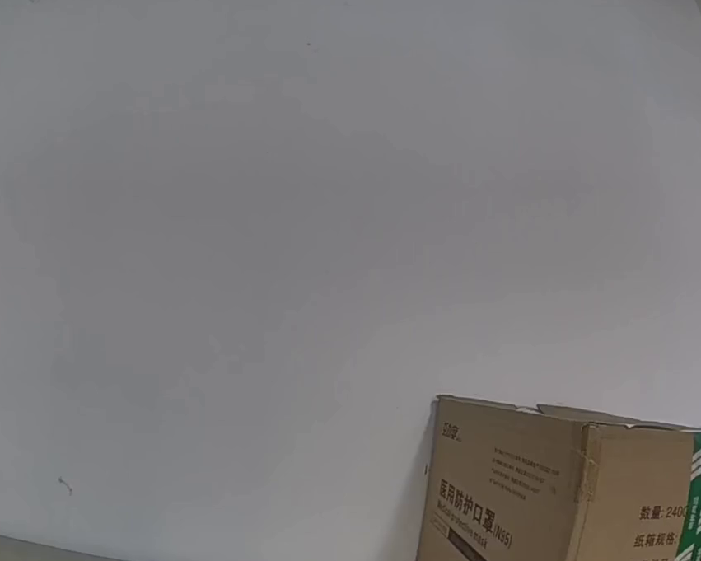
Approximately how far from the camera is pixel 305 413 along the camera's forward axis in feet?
3.56

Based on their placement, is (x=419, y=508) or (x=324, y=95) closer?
(x=419, y=508)

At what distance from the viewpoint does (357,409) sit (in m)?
1.11

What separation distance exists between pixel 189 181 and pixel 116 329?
422 mm

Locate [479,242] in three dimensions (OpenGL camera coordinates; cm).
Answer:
(34.6, 10.8, -124.1)

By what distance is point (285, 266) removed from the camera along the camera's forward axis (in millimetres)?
1145

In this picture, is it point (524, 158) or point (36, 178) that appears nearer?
point (36, 178)

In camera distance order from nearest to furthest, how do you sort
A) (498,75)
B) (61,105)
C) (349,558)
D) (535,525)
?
(535,525), (349,558), (61,105), (498,75)

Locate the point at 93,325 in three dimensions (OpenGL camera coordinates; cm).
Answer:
(-63.4, -9.5, -104.0)

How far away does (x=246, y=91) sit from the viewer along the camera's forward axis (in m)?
1.22

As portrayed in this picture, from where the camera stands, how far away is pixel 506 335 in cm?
120.7

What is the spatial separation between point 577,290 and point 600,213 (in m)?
0.27

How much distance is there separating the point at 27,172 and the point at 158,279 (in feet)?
1.72

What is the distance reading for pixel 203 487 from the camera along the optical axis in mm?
1009

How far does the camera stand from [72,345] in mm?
1021

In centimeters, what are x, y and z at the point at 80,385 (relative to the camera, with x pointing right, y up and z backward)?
(-66.7, -24.4, -100.5)

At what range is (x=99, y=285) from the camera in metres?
1.06

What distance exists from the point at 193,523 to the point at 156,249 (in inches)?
27.40

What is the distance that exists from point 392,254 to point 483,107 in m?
0.56

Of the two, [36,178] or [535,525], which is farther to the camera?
[36,178]

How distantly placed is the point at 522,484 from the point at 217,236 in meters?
0.87

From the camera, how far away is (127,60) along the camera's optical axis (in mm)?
1193

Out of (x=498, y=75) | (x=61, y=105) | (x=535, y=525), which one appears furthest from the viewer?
(x=498, y=75)
